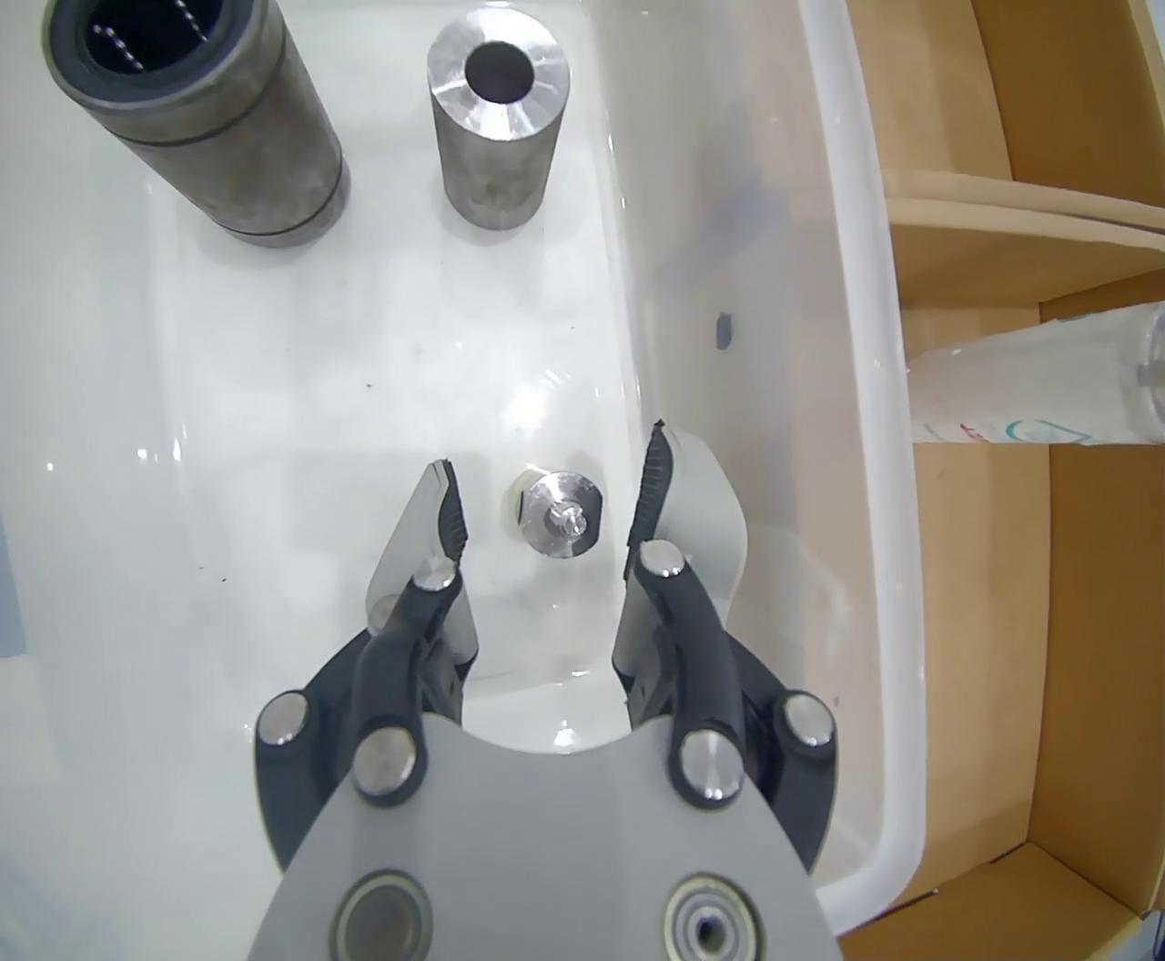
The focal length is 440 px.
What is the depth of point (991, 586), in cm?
20.5
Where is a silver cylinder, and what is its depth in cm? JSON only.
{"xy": [496, 113], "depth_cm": 11.1}
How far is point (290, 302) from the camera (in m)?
0.152
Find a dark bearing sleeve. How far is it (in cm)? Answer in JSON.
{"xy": [196, 119], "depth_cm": 8.9}
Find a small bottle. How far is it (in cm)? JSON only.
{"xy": [1028, 387], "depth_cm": 12.5}
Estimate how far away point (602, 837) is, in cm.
5.0
